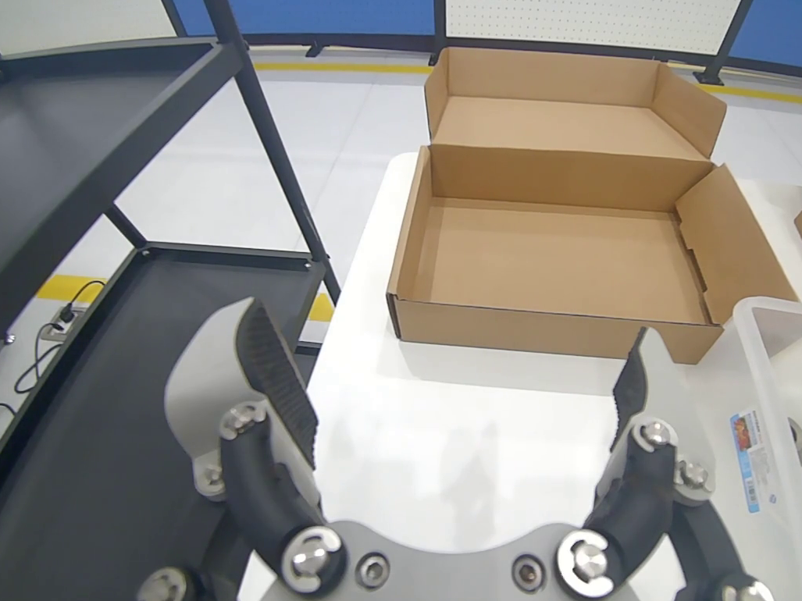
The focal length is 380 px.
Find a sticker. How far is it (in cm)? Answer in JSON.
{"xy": [756, 460], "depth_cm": 21.8}
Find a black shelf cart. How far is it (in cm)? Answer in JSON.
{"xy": [86, 498], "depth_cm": 47.3}
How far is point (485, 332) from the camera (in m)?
0.314
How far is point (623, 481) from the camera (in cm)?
7.5
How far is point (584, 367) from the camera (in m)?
0.326
